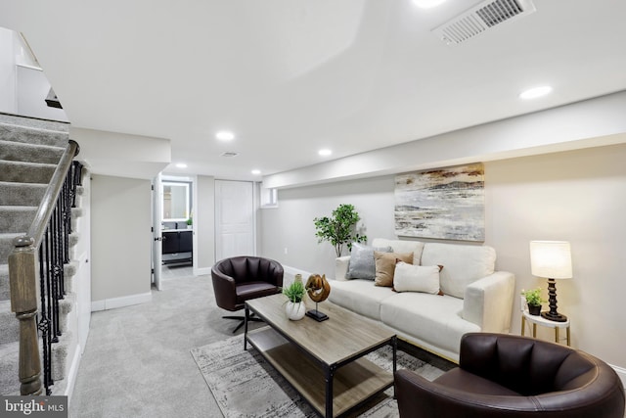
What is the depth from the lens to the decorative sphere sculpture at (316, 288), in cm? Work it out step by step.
Edge pixels: (316, 273), (316, 303)
True size parallel to the image plane: about 26.3 cm
Apparent size = 303 - 273 = 30 px
Focal length: about 270 px
Distance = focal length * true size / apparent size = 270 * 26.3 / 30 = 236.7 cm
